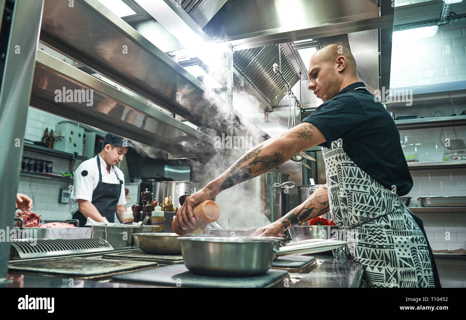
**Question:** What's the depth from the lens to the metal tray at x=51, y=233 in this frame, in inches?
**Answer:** 82 in

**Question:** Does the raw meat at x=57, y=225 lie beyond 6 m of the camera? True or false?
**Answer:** False

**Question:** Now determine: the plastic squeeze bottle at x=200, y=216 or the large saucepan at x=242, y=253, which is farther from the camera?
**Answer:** The plastic squeeze bottle

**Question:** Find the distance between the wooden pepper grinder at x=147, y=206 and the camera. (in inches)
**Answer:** 87 in

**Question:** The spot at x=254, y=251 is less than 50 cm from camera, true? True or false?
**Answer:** False

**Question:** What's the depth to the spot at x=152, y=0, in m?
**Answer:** 1.70 m

